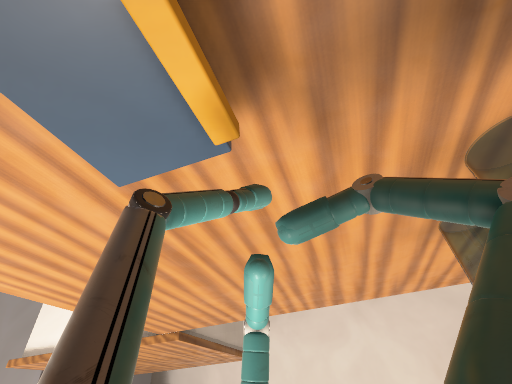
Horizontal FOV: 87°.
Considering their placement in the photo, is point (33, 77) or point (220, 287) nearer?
point (33, 77)

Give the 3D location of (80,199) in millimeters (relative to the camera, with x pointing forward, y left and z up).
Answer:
(340, 223, -10)

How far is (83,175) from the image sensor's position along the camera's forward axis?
30.7 centimetres

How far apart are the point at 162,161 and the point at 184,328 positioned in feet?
2.931

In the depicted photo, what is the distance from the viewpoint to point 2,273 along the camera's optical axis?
0.489 metres

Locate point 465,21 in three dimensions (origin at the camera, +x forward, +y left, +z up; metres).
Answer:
(0.207, -0.162, 0.132)

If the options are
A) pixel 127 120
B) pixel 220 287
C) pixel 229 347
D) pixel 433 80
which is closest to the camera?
pixel 127 120

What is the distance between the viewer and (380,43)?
0.215 m

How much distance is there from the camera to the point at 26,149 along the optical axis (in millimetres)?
272

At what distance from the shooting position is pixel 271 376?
6.643 ft

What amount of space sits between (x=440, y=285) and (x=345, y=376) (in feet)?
5.039

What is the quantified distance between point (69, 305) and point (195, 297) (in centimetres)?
30.3

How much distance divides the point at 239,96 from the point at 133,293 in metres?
0.212

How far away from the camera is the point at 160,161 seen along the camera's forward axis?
196mm

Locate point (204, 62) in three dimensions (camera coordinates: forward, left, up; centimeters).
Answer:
(13.5, 2.6, 6.5)

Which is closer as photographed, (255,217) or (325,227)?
(325,227)

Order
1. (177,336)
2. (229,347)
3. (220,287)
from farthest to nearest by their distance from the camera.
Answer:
(229,347) > (177,336) > (220,287)

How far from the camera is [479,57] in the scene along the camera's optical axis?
0.755 ft

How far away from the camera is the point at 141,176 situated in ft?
0.680

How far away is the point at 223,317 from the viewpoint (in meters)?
0.844

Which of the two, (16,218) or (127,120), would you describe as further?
(16,218)

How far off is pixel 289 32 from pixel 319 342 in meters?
2.284

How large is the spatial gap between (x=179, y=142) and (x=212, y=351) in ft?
4.251
